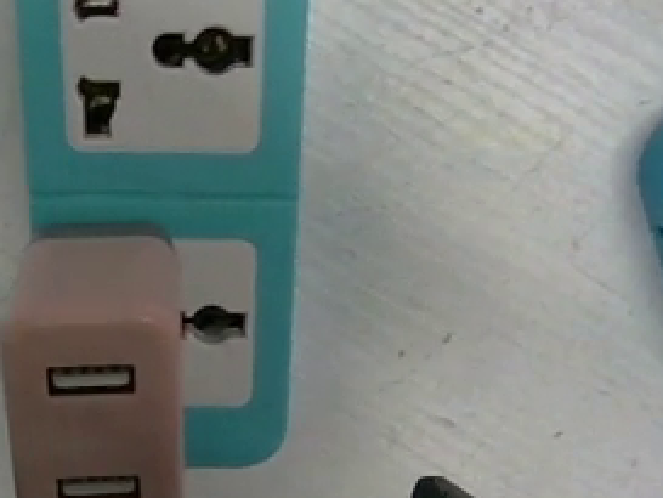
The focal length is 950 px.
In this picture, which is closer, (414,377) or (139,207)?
(139,207)

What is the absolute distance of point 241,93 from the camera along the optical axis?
0.168 metres

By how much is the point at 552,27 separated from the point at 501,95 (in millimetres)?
16

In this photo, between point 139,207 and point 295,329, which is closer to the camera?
point 139,207

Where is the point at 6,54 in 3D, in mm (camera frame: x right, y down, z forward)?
(-69, -41, 203)

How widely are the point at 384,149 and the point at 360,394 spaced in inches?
2.16

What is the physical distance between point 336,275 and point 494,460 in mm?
57

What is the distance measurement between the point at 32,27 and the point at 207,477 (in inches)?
4.34

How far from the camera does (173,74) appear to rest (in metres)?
0.165

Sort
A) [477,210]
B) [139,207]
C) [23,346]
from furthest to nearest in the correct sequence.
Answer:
[477,210]
[139,207]
[23,346]

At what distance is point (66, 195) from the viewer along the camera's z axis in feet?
0.552

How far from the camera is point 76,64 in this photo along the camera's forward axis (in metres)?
0.163

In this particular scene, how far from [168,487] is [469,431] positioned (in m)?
0.100

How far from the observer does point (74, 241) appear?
15.5 cm

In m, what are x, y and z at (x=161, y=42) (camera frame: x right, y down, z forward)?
(-0.029, -0.034, 0.164)

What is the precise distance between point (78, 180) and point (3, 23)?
54mm

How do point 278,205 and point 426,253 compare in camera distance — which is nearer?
point 278,205

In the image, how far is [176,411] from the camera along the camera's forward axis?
13.5cm

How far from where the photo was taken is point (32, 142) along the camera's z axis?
6.52 inches

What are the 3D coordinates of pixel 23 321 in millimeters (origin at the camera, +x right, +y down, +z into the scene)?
(-43, 10, 128)

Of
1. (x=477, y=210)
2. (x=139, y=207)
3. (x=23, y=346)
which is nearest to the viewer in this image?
(x=23, y=346)

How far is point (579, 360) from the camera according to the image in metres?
0.218

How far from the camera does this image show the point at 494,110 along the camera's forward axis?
0.208 meters
